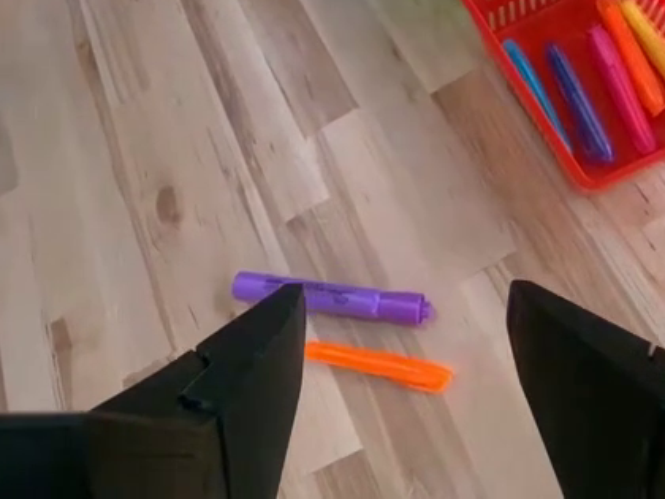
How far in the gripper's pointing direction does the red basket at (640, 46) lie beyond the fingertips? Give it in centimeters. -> ~22.3 centimeters.
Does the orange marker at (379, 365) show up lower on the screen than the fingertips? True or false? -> True.
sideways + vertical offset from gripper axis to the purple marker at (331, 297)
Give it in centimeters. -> Left 3.0 centimeters, down 9.5 centimeters.
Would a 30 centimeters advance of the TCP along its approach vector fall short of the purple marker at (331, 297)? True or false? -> False.
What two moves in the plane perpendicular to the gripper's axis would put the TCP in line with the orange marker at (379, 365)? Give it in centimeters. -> Left 0.2 centimeters, down 12.2 centimeters.
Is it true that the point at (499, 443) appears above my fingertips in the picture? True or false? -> False.
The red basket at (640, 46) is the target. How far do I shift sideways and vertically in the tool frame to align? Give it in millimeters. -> Right 153 millimeters, up 42 millimeters.
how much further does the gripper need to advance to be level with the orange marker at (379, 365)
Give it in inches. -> ~5.5 inches.
